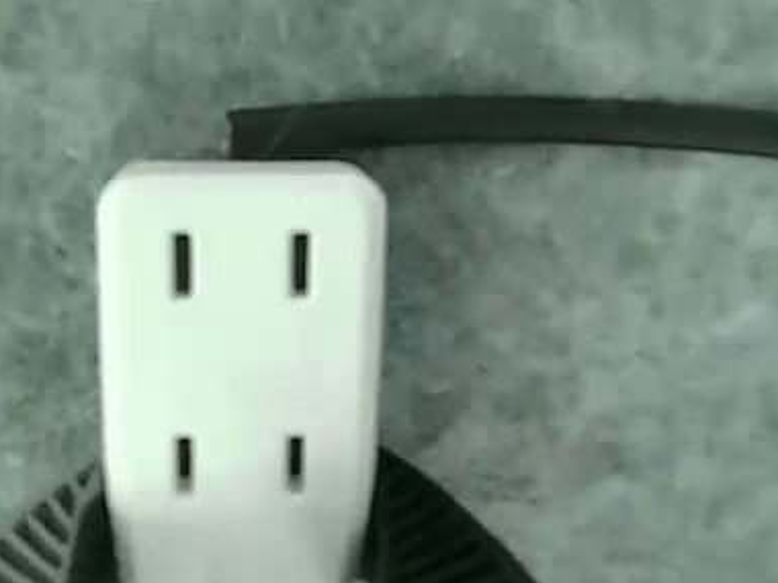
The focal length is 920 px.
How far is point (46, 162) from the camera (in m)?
0.114
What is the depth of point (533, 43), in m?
0.112
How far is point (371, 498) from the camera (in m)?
0.113
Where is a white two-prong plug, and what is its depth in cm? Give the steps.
Pixel: (242, 271)
Opposite edges: (103, 399), (377, 399)
Span in pixels = 377 − 103 = 274 px
Real span ≈ 3.0 cm
Depth = focal length × real span / span in pixels = 920 × 3.0 / 274 = 10.1 cm
